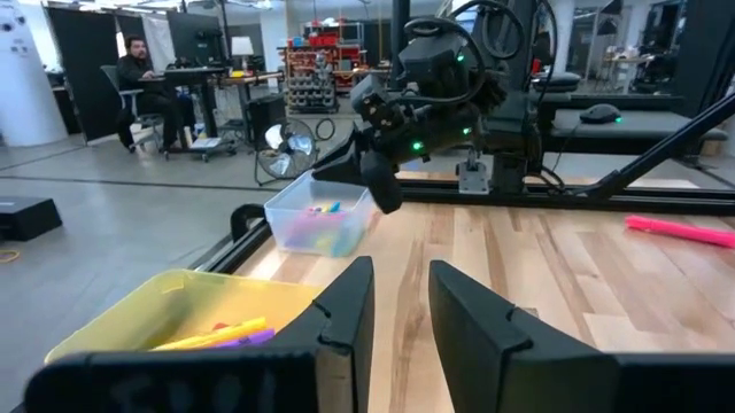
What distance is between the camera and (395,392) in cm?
29.9

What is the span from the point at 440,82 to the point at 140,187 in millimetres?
3615

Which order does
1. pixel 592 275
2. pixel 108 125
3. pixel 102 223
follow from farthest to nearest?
1. pixel 108 125
2. pixel 102 223
3. pixel 592 275

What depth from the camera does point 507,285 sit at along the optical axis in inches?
16.80

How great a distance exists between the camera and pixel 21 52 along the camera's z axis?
159.31 inches

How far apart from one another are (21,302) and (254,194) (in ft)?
5.102

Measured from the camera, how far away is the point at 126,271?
2071 mm

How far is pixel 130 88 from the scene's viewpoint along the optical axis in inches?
149.26

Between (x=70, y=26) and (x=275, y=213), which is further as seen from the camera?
(x=70, y=26)

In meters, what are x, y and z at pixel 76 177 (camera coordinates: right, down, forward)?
(-2.898, -0.322, 3.619)

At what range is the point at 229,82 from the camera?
389.4cm

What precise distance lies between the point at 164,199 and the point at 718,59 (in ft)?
15.836

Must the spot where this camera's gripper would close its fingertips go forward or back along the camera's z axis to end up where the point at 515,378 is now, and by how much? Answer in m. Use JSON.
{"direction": "back", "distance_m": 0.053}

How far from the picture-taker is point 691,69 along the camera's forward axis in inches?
132.72

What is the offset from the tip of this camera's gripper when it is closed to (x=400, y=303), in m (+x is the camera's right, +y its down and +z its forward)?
(0.022, 0.082, 0.293)

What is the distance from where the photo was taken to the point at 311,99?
4942 millimetres

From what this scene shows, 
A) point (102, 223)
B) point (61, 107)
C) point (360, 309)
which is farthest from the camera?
point (61, 107)

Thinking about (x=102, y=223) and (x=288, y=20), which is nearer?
(x=102, y=223)

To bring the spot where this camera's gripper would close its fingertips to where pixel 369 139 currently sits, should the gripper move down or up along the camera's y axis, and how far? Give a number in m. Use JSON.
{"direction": "up", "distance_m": 0.101}

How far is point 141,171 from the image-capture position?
3.737 m

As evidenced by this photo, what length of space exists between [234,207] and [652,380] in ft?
9.897

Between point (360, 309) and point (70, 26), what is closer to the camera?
point (360, 309)

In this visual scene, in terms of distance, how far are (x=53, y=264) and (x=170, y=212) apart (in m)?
0.777

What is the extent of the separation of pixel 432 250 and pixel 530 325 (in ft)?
1.454

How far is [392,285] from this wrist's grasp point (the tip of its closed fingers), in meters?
0.333

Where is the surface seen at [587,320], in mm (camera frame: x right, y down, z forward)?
(215, 110, 367)

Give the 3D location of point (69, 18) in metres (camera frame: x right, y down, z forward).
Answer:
(-2.929, -1.858, 3.577)
